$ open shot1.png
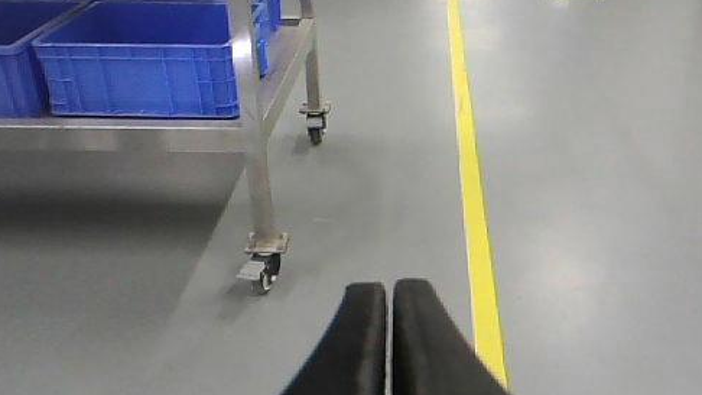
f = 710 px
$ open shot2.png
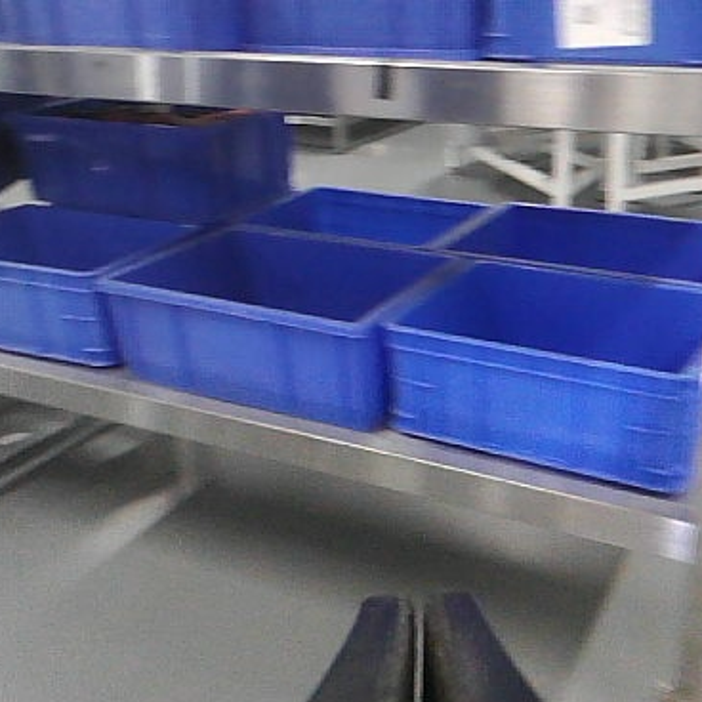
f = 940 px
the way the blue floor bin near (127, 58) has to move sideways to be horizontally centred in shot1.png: right.
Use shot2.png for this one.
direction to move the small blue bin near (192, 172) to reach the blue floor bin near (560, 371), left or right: right
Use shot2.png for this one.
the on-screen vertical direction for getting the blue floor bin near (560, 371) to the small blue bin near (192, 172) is up
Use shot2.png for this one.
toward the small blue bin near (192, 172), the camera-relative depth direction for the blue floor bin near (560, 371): farther
